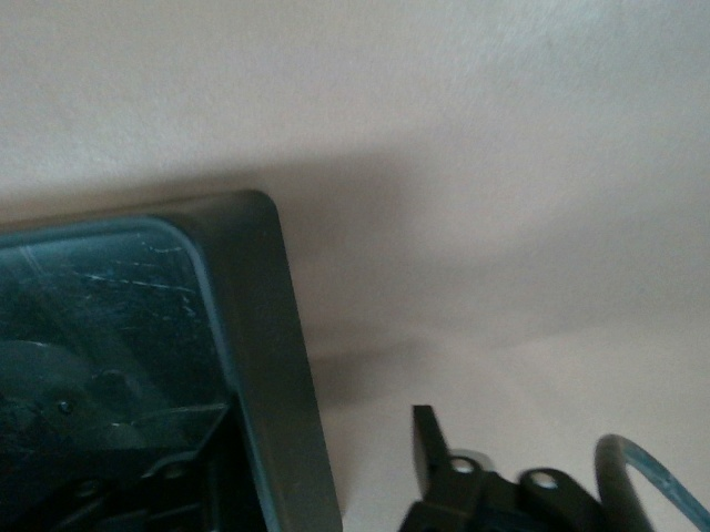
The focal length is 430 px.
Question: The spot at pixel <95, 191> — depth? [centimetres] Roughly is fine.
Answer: Roughly 20 cm from the viewpoint.

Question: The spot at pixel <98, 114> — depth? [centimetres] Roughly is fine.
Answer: Roughly 19 cm from the viewpoint.

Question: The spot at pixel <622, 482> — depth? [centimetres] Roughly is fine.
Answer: Roughly 11 cm from the viewpoint.

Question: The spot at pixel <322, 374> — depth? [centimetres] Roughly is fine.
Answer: Roughly 23 cm from the viewpoint.

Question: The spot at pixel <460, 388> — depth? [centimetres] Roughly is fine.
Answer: Roughly 23 cm from the viewpoint.

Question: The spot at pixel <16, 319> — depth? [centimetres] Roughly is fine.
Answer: Roughly 20 cm from the viewpoint.

